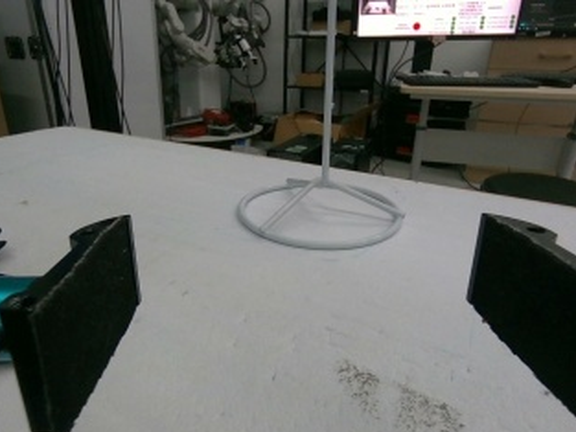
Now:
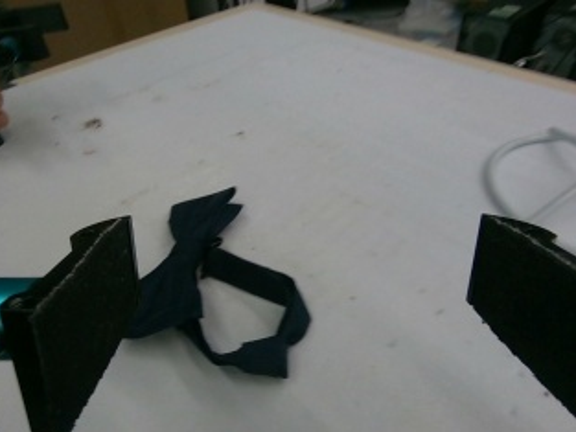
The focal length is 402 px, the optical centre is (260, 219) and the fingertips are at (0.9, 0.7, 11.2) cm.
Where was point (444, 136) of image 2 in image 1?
[211, 191]
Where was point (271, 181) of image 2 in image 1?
[47, 229]
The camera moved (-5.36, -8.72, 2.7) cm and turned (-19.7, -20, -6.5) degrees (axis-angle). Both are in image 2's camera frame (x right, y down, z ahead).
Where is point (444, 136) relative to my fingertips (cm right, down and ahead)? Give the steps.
Same point in image 1: (211, 191)
Lens distortion: small
Without the rotation = (211, 191) rotated by (19.7, 20, 6.5) degrees = (369, 42)
Parallax in y = 42 - 136 = -94 px
Pixels from centre = 42 - 219 = -177 px
Depth = (focal length * move down - pixels from centre * move ahead) / parallax = (402 * (-8.72) - (-177) * 2.7) / (-94) = (-3505.44 - (-477.9)) / (-94) = -3027.54 / (-94) = 32.2 cm
Right of the camera = (x - centre x) * depth / focal length = (444 - 260) * 32.2 / 402 = 14.7 cm
Down from the camera = (y - centre y) * depth / focal length = (136 - 219) * 32.2 / 402 = -6.6 cm
Offset = (right, down, depth) - fingertips = (14.7, -6.6, 32.2) - (0.9, 0.7, 11.2) = (13.8, -7.3, 21.0) cm
If I closed now, would that point be between the fingertips? no
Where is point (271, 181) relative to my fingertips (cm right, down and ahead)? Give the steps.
Same point in image 1: (47, 229)
Lens distortion: small
Without the rotation = (47, 229) rotated by (19.7, 20, 6.5) degrees = (206, 76)
Parallax in y = 76 - 181 = -105 px
Pixels from centre = 76 - 219 = -143 px
Depth = (focal length * move down - pixels from centre * move ahead) / parallax = (402 * (-8.72) - (-143) * 2.7) / (-105) = (-3505.44 - (-386.1)) / (-105) = -3119.34 / (-105) = 29.7 cm
Right of the camera = (x - centre x) * depth / focal length = (271 - 260) * 29.7 / 402 = 0.8 cm
Down from the camera = (y - centre y) * depth / focal length = (181 - 219) * 29.7 / 402 = -2.8 cm
Offset = (right, down, depth) - fingertips = (0.8, -2.8, 29.7) - (0.9, 0.7, 11.2) = (-0.1, -3.5, 18.5) cm
If I closed now, would that point be between the fingertips? no
